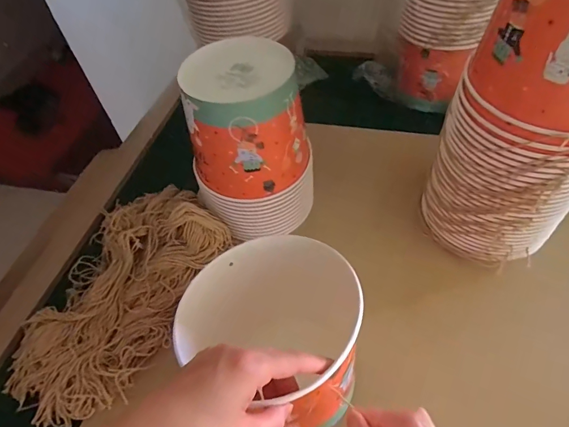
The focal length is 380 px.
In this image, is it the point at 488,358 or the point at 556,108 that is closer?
the point at 556,108

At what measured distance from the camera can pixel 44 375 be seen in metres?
0.430

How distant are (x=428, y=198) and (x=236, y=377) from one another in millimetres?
387

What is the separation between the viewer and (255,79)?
42.2cm

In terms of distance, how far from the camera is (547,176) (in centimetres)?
35.7

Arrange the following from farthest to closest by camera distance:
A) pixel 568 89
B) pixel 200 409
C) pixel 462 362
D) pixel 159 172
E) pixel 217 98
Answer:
pixel 159 172 > pixel 462 362 > pixel 217 98 > pixel 568 89 > pixel 200 409

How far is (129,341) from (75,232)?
0.759 feet

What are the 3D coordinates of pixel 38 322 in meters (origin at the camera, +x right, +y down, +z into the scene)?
(-0.291, 0.129, 0.447)

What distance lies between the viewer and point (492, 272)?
1.570 feet

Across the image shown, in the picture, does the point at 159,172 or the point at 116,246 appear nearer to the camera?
the point at 116,246

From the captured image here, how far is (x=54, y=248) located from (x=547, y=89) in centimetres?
63.7

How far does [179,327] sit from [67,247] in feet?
1.108

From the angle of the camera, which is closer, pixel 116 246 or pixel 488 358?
pixel 488 358

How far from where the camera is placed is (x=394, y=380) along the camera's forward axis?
1.472 ft

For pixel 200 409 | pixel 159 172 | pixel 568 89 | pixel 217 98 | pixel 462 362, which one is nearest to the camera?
pixel 200 409

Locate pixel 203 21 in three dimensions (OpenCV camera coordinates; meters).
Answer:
(-0.131, -0.310, 0.611)

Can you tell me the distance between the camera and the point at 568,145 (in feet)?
1.085

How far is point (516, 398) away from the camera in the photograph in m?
0.401

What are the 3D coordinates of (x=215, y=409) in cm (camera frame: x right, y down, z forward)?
(-4.1, 11.7, 22.6)

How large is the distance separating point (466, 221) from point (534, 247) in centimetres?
9.4

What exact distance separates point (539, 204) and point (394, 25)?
408 mm

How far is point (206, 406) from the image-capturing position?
0.733ft

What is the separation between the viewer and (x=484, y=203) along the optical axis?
16.64 inches
